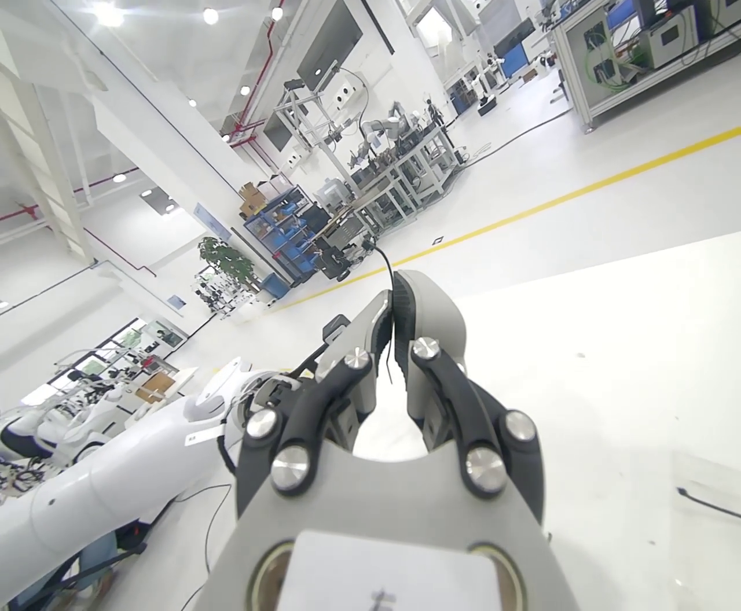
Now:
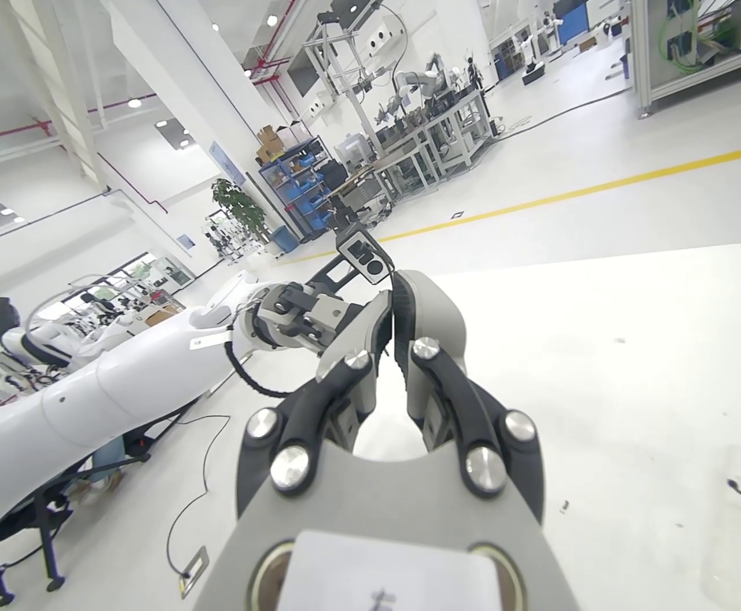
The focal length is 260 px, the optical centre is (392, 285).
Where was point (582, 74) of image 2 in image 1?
[529, 101]
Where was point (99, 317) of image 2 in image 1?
[88, 395]
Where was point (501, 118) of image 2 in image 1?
[464, 148]
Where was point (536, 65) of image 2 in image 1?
[488, 98]
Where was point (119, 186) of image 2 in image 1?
[106, 257]
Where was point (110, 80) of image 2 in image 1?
[95, 161]
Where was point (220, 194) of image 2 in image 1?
[207, 252]
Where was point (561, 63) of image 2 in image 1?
[509, 94]
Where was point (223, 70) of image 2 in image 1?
[201, 138]
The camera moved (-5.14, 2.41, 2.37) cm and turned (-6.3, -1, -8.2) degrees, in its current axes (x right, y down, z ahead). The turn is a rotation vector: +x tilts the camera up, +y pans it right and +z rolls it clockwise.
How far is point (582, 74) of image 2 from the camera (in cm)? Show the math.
Same point in image 1: (529, 101)
Lens distortion: small
With the camera's turn undone = (529, 101) rotated by (6.3, 1, 8.2) degrees = (577, 77)
Disparity in x = 577 − 582 = -5 px, too small to triangulate
Estimated depth ≈ 385.7 cm
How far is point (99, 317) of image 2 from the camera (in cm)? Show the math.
Same point in image 1: (88, 395)
Lens distortion: small
With the camera's turn undone = (88, 395) rotated by (6.3, 1, 8.2) degrees = (97, 320)
Disparity in y = 320 − 317 = 3 px, too small to triangulate
Estimated depth ≈ 365.9 cm
